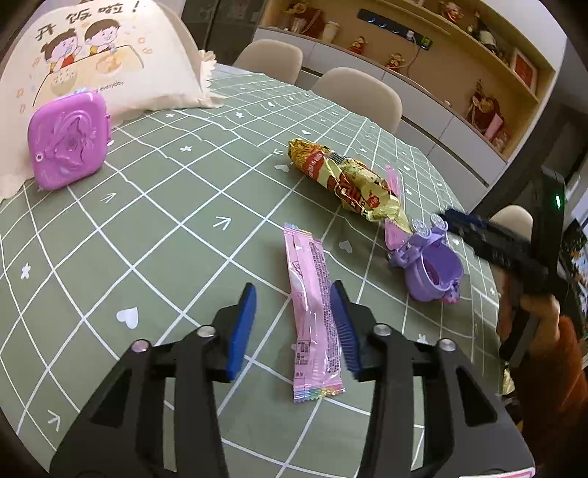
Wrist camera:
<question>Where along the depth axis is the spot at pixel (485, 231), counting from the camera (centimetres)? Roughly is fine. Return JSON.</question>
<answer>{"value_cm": 16}</answer>
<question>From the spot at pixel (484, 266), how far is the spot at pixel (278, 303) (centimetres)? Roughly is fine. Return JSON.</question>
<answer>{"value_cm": 37}</answer>
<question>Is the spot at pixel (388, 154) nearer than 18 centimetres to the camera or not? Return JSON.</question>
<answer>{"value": false}</answer>
